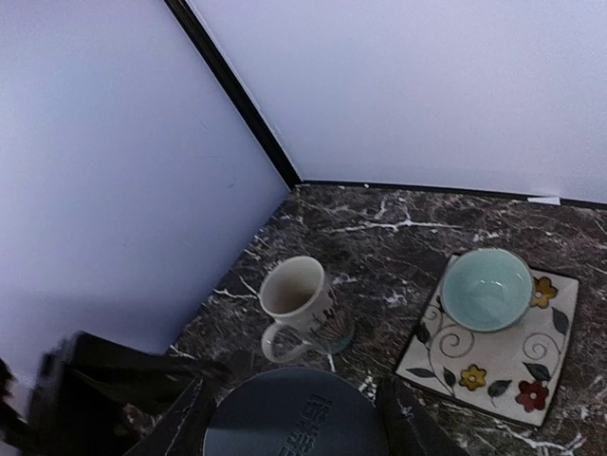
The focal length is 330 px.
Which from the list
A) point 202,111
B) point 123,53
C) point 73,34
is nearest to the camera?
point 73,34

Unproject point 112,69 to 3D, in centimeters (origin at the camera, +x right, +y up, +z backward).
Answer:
(-36.9, 32.1, -53.3)

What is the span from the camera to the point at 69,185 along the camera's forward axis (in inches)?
20.24

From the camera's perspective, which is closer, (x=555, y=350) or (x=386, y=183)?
(x=555, y=350)

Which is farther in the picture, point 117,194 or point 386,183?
point 386,183

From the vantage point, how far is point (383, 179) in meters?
0.700

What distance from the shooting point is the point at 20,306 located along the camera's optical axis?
45.6 centimetres

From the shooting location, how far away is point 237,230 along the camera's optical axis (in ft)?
2.646

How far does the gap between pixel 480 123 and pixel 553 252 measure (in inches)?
9.28

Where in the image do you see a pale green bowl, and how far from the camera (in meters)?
[486, 288], 0.369 meters

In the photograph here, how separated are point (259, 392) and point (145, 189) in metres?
0.634

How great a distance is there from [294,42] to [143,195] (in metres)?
0.431

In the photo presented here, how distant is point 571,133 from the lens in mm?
356

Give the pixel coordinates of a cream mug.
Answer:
(296, 299)

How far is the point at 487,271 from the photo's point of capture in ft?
1.214

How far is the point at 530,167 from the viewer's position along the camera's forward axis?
44.8 centimetres

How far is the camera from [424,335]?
39.4 cm

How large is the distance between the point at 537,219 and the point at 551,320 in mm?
186

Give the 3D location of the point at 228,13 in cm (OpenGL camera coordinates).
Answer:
(-13.9, 44.8, -56.9)
